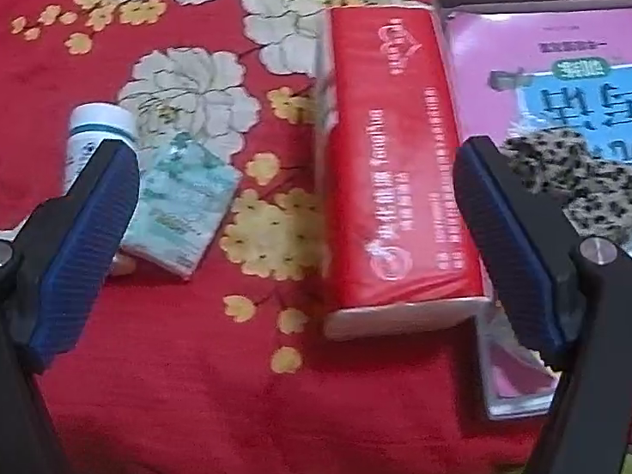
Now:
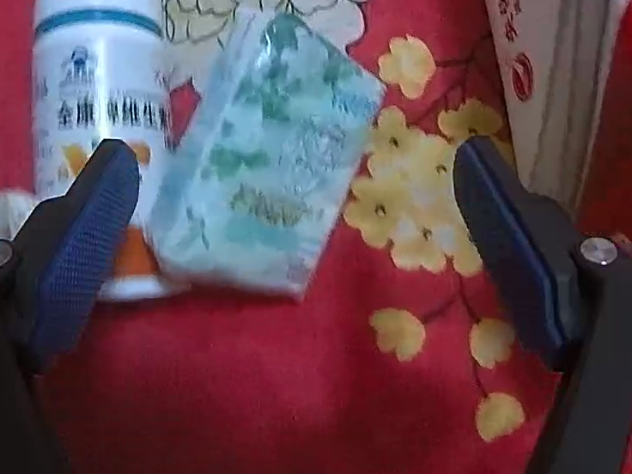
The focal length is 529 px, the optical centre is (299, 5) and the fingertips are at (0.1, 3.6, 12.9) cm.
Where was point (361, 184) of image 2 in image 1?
[230, 228]
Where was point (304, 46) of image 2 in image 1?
[191, 148]
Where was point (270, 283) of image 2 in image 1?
[168, 262]
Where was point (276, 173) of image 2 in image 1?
[174, 205]
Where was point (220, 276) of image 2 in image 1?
[140, 249]
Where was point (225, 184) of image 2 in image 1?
[147, 204]
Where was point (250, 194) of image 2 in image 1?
[158, 212]
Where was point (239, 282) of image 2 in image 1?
[150, 255]
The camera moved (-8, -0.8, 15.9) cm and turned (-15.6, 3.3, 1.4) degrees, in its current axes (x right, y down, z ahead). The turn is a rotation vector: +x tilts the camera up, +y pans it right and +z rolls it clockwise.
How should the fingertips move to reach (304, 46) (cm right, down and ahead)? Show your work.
Same point in image 1: (191, 148)
Lens distortion: small
Without the rotation = (191, 148) rotated by (15.6, -3.3, -1.4) degrees = (165, 4)
Shift in x = 165 - 304 = -139 px
Pixels from centre = 165 - 299 = -134 px
Depth = (focal length * move right - pixels from centre * move ahead) / shift = (529 * (-8) - (-134) * 15.9) / (-139) = (-4232 - (-2130.6)) / (-139) = -2101.4 / (-139) = 15.1 cm
Right of the camera = (x - centre x) * depth / focal length = (304 - 299) * 15.1 / 529 = 0.1 cm
Down from the camera = (y - centre y) * depth / focal length = (46 - 5) * 15.1 / 529 = 1.2 cm
From the fingertips = (right, down, depth) - fingertips = (0.1, 1.2, 15.1) - (0.1, 3.6, 12.9) = (0.0, -2.4, 2.2) cm
Would the fingertips close on that exact spot? no
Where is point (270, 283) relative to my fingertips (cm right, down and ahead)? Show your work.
Same point in image 1: (168, 262)
Lens distortion: too large to triangulate
Depth by eye ≈ 13.6 cm
Right of the camera ≈ -0.8 cm
Down from the camera ≈ 7.9 cm
From the fingertips = (right, down, depth) - fingertips = (-0.8, 7.9, 13.6) - (0.1, 3.6, 12.9) = (-0.9, 4.3, 0.7) cm
Would the fingertips close on that exact spot? no
